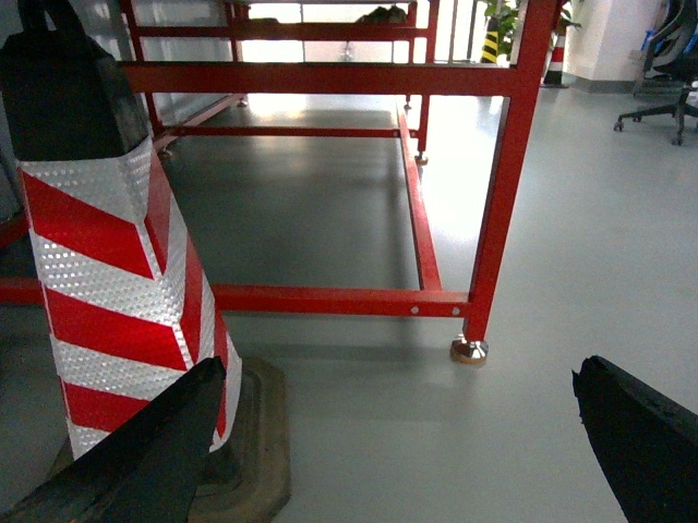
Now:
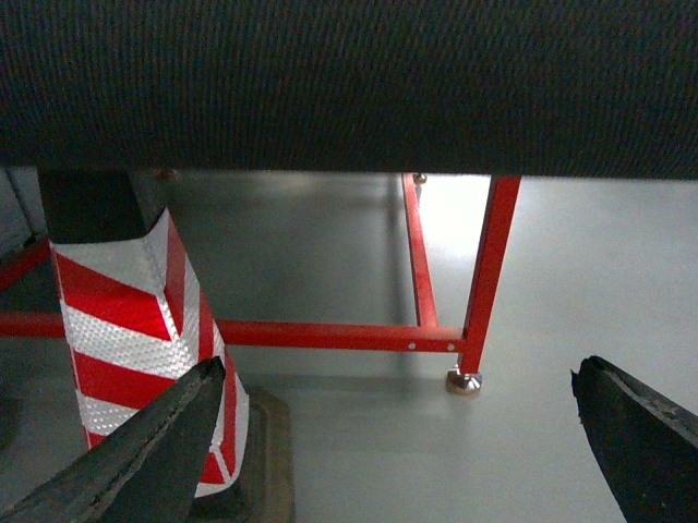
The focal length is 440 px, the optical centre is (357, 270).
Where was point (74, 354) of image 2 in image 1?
[46, 292]
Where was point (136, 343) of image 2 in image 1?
[115, 280]
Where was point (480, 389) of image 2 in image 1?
[486, 358]
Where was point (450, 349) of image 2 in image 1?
[456, 313]
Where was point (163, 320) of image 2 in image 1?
[144, 254]
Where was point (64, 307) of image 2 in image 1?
[34, 237]
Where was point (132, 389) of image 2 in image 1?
[111, 333]
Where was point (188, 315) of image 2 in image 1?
[173, 255]
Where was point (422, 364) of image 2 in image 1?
[425, 333]
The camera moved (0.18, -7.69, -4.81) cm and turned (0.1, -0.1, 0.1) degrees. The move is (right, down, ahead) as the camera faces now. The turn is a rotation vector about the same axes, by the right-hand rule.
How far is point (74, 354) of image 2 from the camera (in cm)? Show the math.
Same point in image 1: (46, 292)
Lens distortion: small
Corrected for the turn = (46, 292) rotated by (-0.1, 0.1, -0.1) degrees = (47, 293)
Parallax in y = 293 − 354 = -61 px
Pixels from centre = 293 − 270 = 23 px
Depth = (focal length × move down − pixels from centre × move ahead) ÷ parallax = (440 × (-7.69) − 23 × (-4.81)) ÷ (-61) = (-3383.6 − (-110.63)) ÷ (-61) = -3272.97 ÷ (-61) = 53.7 cm
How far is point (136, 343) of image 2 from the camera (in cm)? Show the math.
Same point in image 1: (115, 280)
Lens distortion: small
Corrected for the turn = (115, 280) rotated by (-0.1, 0.1, -0.1) degrees = (116, 281)
Parallax in y = 281 − 343 = -62 px
Pixels from centre = 281 − 270 = 11 px
Depth = (focal length × move down − pixels from centre × move ahead) ÷ parallax = (440 × (-7.69) − 11 × (-4.81)) ÷ (-62) = (-3383.6 − (-52.91)) ÷ (-62) = -3330.69 ÷ (-62) = 53.7 cm
